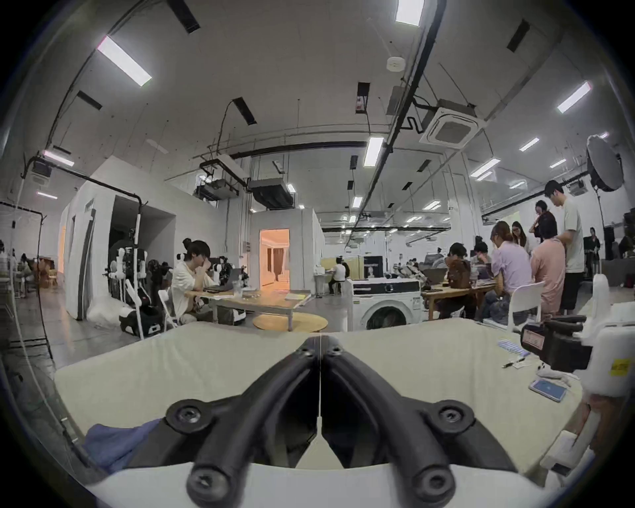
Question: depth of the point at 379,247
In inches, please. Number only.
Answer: 322.7

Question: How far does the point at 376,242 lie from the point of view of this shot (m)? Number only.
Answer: 8.282

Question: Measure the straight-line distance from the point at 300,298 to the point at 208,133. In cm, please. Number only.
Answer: 629.7

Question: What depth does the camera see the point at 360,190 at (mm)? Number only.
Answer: 8785

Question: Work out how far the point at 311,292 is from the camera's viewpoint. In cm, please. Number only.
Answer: 628.5

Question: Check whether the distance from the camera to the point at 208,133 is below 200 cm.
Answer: no

